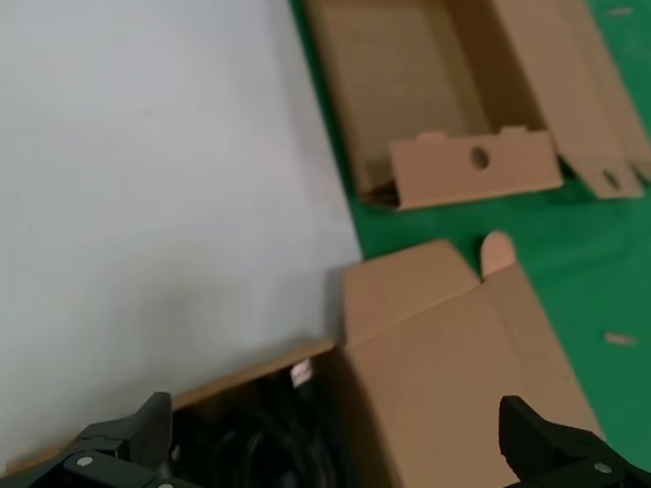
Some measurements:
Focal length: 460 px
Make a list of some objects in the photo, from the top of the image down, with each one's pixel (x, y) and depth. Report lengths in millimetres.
open cardboard box: [429, 353], 324 mm
black cable bundle: [289, 435], 249 mm

